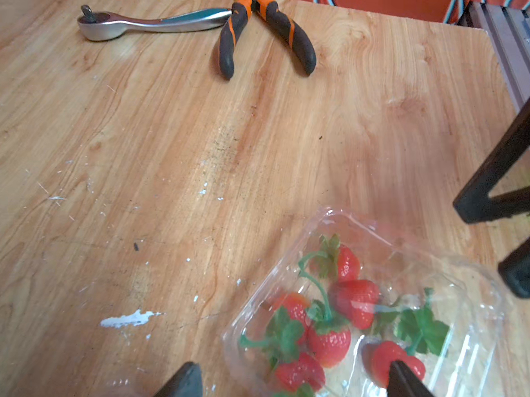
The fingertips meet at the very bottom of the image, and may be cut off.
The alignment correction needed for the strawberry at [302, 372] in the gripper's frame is 0.2 inches to the right and 1.9 inches down.
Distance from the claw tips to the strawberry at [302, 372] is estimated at 2.3 inches.
